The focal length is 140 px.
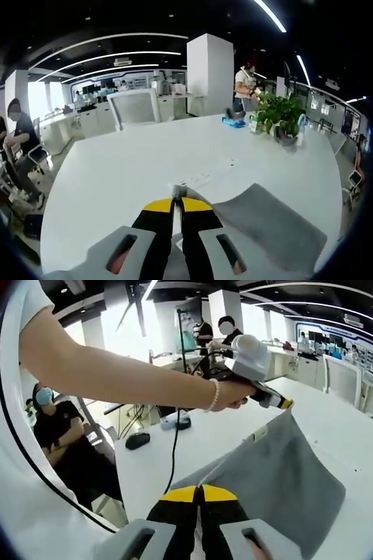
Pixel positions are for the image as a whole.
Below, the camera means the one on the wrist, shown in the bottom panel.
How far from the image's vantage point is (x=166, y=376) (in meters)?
0.185

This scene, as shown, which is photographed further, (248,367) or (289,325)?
(289,325)

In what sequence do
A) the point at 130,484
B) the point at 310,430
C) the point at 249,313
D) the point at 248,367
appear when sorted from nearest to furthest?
1. the point at 248,367
2. the point at 130,484
3. the point at 310,430
4. the point at 249,313

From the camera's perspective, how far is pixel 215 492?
0.296ft

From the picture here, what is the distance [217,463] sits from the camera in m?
0.375

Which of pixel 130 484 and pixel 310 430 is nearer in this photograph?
pixel 130 484

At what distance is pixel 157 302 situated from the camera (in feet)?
11.244

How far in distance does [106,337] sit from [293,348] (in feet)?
17.728

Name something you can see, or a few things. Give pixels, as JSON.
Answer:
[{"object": "black cable", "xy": [173, 456]}, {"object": "grey towel", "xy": [288, 467]}, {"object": "white table", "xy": [350, 432]}]

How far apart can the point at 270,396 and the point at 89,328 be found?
5042 millimetres

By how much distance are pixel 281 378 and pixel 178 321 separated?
1.430 meters

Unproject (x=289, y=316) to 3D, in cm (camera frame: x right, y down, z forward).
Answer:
(444.8, -463.1, 380.6)

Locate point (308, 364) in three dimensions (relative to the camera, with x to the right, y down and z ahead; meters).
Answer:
(2.110, -0.991, 1.701)

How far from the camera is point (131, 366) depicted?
16.6 cm

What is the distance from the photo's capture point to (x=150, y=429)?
1.885 feet

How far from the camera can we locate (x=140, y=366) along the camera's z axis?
0.173 m

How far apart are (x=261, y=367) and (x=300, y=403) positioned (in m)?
0.568

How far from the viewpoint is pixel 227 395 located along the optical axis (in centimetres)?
22.3
